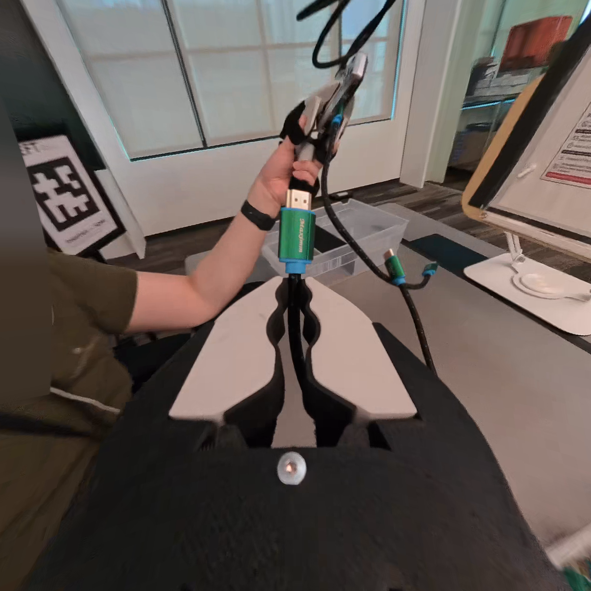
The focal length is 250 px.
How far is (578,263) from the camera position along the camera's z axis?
1673mm

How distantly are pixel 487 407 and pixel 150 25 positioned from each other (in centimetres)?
311.6

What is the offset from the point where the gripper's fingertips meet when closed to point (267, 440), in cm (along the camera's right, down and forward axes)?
(-3.5, 19.7, 17.9)

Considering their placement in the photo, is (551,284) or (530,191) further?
(551,284)

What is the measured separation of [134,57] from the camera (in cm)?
200.6

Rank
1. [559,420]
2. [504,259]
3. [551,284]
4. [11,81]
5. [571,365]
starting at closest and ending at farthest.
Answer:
[559,420]
[571,365]
[551,284]
[504,259]
[11,81]

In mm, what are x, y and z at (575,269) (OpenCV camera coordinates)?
(1835, -173, 1627)

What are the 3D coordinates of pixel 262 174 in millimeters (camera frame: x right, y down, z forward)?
(-54, -198, 407)

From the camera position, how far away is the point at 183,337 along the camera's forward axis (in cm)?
62.0

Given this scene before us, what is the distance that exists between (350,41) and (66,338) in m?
3.491

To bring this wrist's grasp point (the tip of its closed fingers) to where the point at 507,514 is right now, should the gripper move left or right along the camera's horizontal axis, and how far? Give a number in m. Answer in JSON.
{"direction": "right", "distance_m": 0.041}

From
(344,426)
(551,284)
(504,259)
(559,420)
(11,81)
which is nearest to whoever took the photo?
(344,426)

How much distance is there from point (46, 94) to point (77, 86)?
5.101ft

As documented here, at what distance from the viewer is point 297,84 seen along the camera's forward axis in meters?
2.514

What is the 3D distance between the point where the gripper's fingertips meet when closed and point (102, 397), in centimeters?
37.2

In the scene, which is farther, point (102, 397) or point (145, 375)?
point (145, 375)

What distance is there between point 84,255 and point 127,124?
2.214m

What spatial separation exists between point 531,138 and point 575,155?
7.4cm

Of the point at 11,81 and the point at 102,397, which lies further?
the point at 11,81

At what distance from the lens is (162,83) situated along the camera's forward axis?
7.033 feet

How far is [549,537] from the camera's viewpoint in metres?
0.235

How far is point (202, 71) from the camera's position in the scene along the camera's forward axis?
7.211 feet

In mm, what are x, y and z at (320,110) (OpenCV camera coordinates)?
(37, -270, 363)

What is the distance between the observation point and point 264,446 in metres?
0.319

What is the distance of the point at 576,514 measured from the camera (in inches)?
9.65

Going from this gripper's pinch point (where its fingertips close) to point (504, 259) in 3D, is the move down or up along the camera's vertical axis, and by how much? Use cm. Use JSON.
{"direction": "up", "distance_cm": 7.7}
